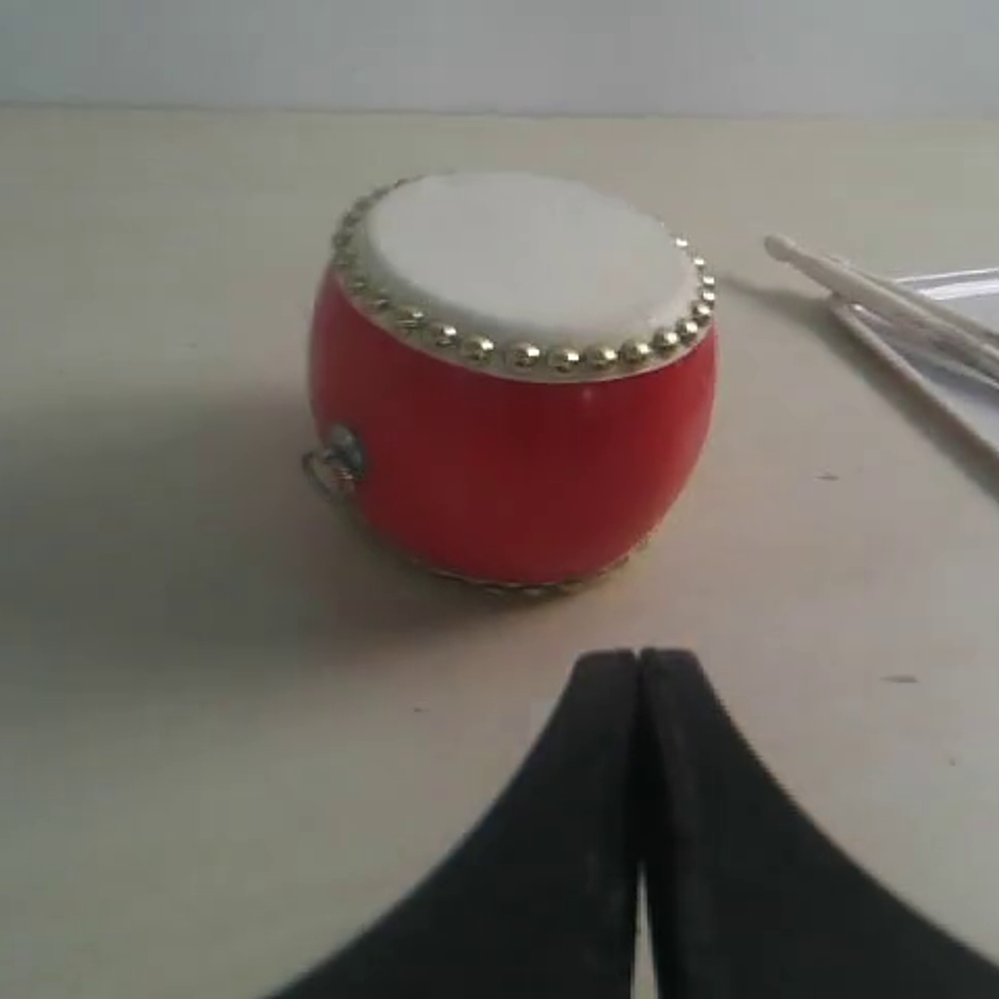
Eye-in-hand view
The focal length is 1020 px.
Question: Find the true width of the red drum. [cm]
Answer: 12.8 cm

